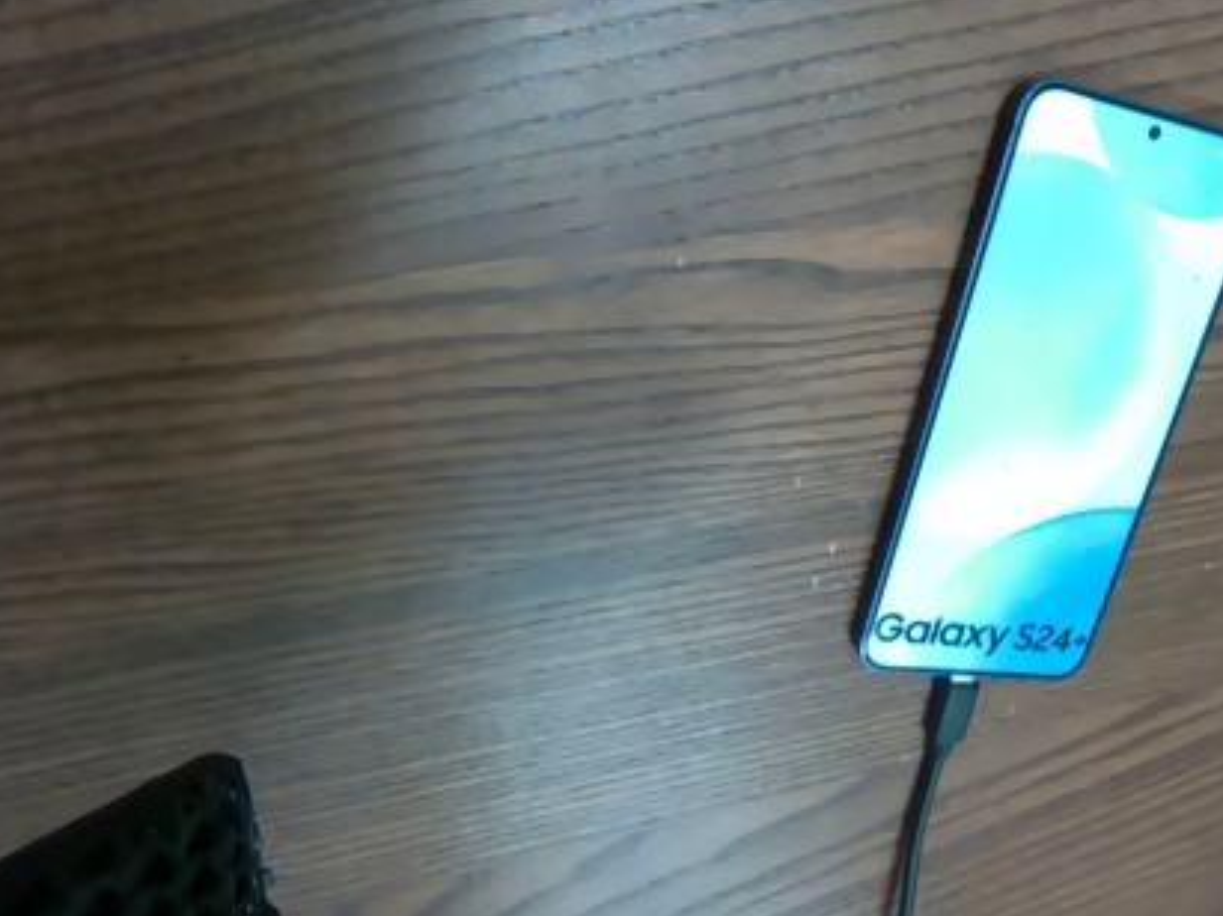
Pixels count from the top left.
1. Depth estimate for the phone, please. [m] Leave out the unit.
0.236
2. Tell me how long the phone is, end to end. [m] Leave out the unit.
0.155
